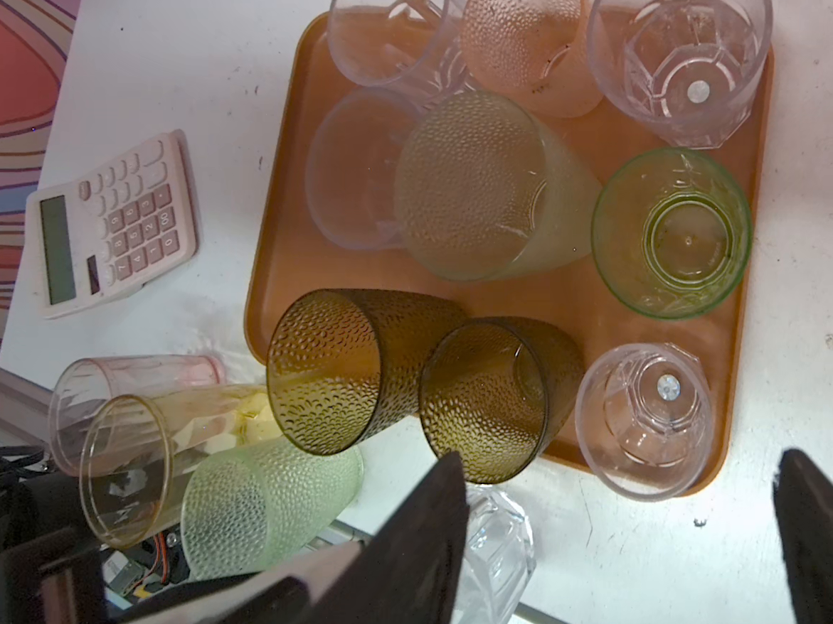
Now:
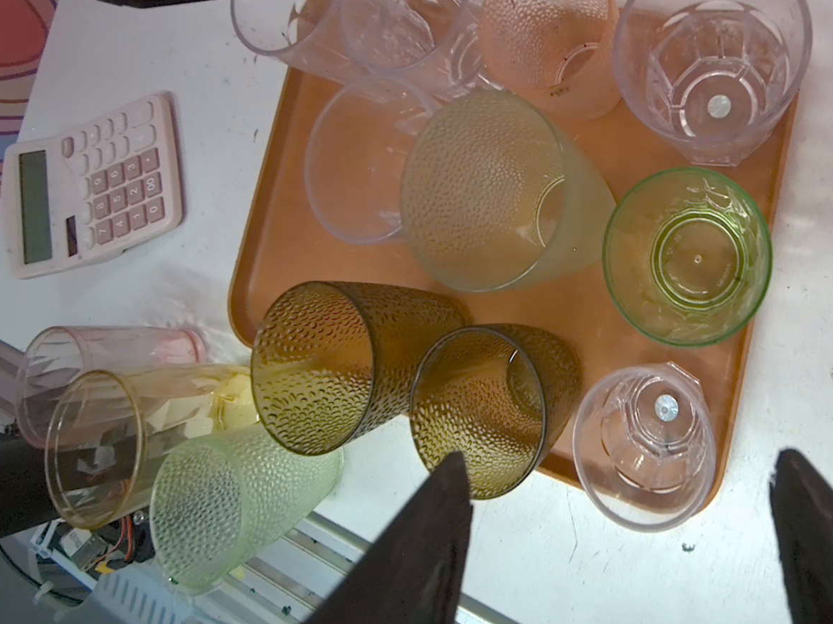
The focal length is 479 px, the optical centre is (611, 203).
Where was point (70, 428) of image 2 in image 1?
[102, 454]
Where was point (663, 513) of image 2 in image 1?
[668, 483]
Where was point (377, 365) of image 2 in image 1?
[384, 363]
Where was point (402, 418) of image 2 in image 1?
[416, 419]
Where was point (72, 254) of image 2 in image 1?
[94, 292]
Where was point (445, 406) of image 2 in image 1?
[454, 401]
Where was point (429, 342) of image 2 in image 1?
[434, 341]
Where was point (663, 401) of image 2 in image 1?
[664, 381]
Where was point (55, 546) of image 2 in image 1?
[95, 576]
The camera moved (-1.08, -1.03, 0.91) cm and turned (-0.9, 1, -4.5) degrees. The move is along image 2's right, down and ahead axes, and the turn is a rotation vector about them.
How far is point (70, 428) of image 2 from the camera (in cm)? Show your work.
Match in image 1: (102, 454)
Lens distortion: small, but non-square pixels can throw off triangulation
Estimated depth ≈ 28.5 cm
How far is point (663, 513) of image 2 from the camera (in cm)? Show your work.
Match in image 1: (668, 483)
Lens distortion: small, but non-square pixels can throw off triangulation
Estimated depth ≈ 21.2 cm
